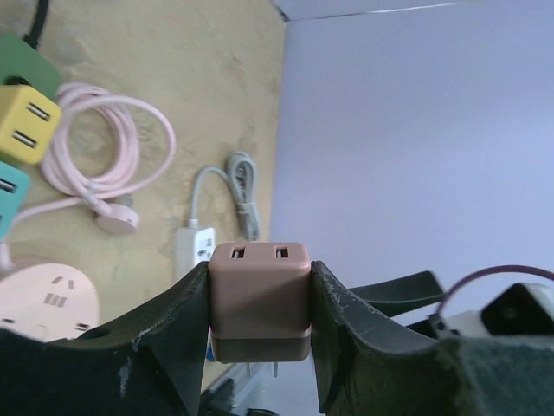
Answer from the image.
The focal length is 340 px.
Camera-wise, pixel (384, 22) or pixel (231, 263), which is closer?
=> Pixel (231, 263)
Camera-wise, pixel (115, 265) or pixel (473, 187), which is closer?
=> Pixel (115, 265)
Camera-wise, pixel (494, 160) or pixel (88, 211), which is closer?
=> Pixel (88, 211)
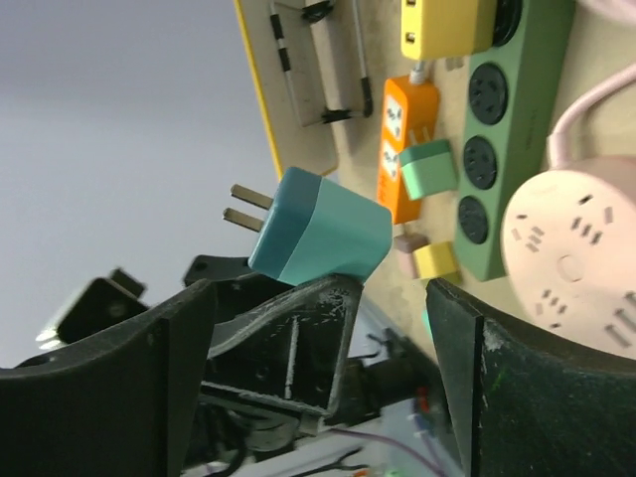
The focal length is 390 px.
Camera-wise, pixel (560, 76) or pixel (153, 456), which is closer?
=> Pixel (153, 456)
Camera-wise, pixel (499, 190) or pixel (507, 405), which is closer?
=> Pixel (507, 405)
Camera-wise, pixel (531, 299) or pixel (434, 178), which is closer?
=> Pixel (531, 299)
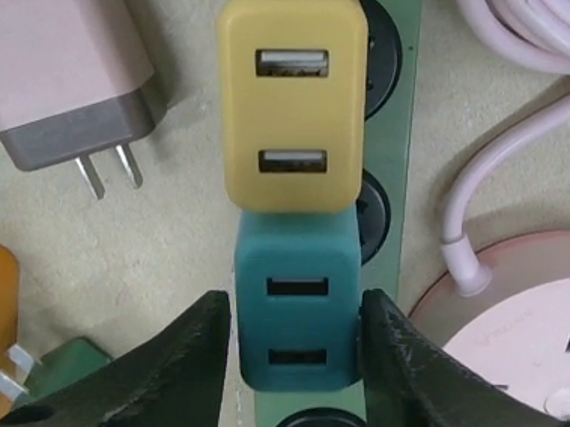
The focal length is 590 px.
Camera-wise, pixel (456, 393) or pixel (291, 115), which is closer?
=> Pixel (456, 393)
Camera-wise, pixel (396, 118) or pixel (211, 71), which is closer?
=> Pixel (396, 118)
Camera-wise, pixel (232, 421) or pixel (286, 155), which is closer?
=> Pixel (286, 155)
